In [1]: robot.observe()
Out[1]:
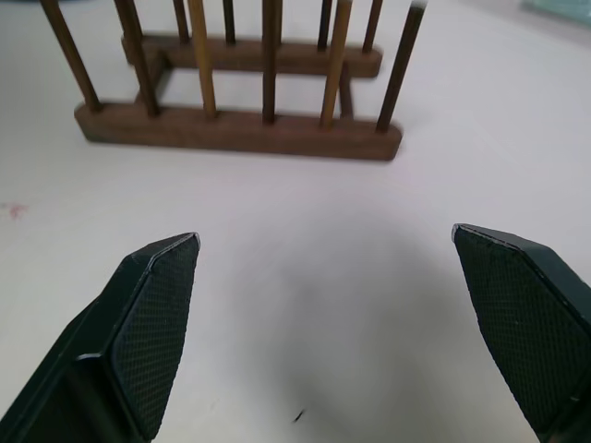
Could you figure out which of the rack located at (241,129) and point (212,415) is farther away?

rack located at (241,129)

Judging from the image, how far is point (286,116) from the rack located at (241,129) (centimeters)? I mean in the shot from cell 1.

3.2

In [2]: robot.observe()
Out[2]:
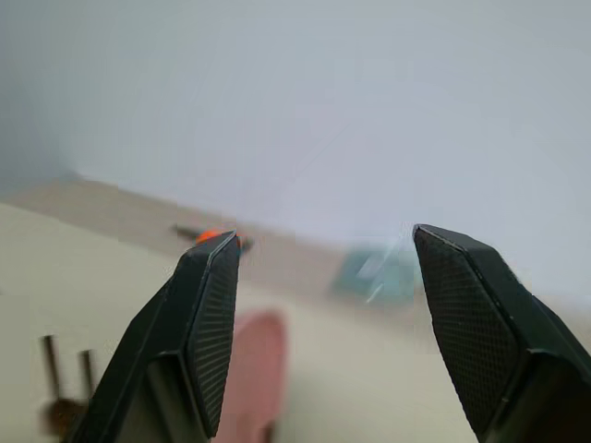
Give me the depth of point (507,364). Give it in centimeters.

6.0

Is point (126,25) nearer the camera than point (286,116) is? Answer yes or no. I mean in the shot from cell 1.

Yes

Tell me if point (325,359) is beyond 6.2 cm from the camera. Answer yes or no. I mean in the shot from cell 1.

Yes

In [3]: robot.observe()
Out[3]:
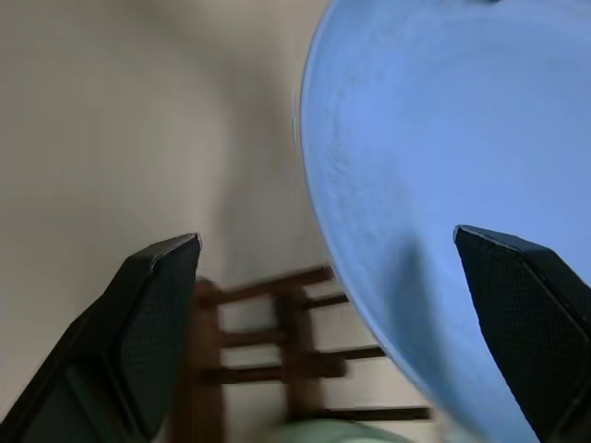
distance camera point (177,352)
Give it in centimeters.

8.2

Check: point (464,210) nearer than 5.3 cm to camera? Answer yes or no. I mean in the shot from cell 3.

No

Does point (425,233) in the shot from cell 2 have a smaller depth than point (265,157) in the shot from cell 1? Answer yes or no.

Yes

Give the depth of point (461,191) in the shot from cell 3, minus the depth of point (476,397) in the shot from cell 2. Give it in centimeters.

5.8

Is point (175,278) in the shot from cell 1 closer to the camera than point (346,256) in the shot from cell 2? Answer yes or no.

Yes

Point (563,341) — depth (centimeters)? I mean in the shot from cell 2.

5.8

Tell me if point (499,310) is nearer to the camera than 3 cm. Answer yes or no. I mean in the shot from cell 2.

No

